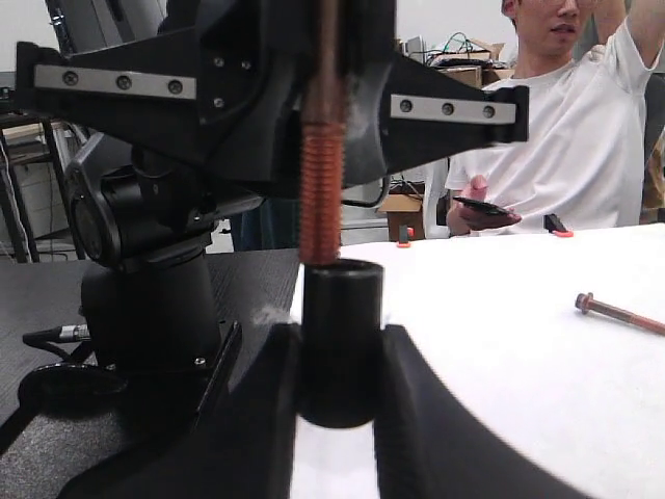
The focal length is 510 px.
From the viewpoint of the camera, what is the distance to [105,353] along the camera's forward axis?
39.5cm

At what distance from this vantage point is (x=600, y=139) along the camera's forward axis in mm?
837

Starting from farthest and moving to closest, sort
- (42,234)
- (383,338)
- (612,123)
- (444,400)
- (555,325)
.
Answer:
(42,234) > (612,123) > (555,325) > (383,338) > (444,400)

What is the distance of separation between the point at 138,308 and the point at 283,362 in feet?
1.021

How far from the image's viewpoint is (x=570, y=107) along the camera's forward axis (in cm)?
85.5

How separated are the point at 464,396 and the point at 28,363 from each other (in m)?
0.366

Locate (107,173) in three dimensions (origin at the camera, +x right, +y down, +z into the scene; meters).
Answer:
(-0.161, -0.037, 0.355)

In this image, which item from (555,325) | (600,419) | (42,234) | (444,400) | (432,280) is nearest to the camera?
(444,400)

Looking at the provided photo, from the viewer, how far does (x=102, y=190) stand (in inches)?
13.77

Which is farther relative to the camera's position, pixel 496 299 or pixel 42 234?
pixel 42 234

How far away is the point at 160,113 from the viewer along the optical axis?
0.523 ft

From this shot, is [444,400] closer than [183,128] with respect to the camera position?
Yes

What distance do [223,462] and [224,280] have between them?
1.754ft

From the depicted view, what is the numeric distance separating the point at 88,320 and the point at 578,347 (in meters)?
0.383

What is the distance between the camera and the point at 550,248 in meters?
0.612

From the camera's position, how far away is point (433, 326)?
0.454 metres

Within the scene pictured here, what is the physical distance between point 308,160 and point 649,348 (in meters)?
0.402

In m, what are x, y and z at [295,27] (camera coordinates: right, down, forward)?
(-0.008, -0.036, 0.093)

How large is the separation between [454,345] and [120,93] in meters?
0.344

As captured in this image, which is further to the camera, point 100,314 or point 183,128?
point 100,314

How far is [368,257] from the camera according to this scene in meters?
0.626

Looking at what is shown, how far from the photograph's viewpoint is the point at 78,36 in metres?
0.355

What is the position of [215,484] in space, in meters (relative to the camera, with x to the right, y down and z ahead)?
(-0.015, 0.032, 0.063)
